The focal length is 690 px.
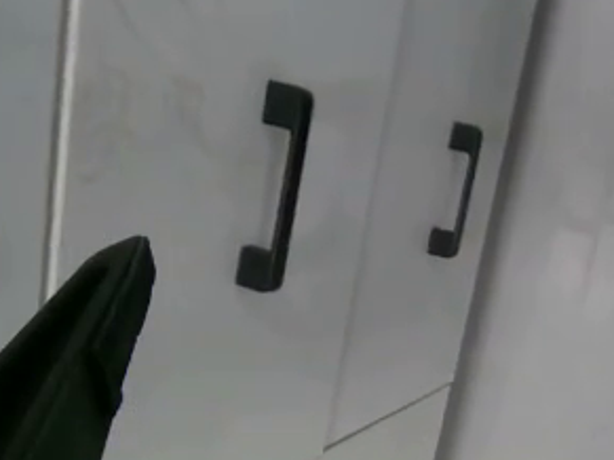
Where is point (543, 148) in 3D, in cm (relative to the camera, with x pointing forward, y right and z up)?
(67.1, 23.3, 8.0)

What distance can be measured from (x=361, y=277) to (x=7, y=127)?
0.228 m

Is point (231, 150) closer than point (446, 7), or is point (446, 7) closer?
point (231, 150)

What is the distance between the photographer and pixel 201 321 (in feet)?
1.083

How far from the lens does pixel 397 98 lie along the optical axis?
1.349 ft

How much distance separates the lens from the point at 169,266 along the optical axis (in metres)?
0.310

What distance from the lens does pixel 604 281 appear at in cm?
63.8

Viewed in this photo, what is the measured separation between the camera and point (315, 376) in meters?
0.407

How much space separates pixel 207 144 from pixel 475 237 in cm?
28.0

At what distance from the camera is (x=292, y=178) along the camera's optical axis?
348mm

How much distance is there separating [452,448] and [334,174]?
45.7 centimetres

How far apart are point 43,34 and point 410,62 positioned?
0.225 meters

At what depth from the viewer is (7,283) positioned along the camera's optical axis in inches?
10.18

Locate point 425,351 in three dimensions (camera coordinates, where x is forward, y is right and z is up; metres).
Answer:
(0.499, 0.088, -0.090)

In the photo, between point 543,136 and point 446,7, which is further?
point 543,136

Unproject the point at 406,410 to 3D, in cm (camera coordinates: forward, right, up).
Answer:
(50.0, 7.4, -13.4)

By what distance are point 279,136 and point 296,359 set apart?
128mm

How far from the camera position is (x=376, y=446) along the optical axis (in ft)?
1.569

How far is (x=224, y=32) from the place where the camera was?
0.308 meters

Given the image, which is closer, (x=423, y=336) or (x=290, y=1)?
(x=290, y=1)

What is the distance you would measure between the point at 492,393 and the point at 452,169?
1.056ft

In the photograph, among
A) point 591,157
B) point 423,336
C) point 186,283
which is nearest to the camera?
point 186,283

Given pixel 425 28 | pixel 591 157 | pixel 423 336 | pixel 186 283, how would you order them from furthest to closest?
pixel 591 157 > pixel 423 336 > pixel 425 28 > pixel 186 283
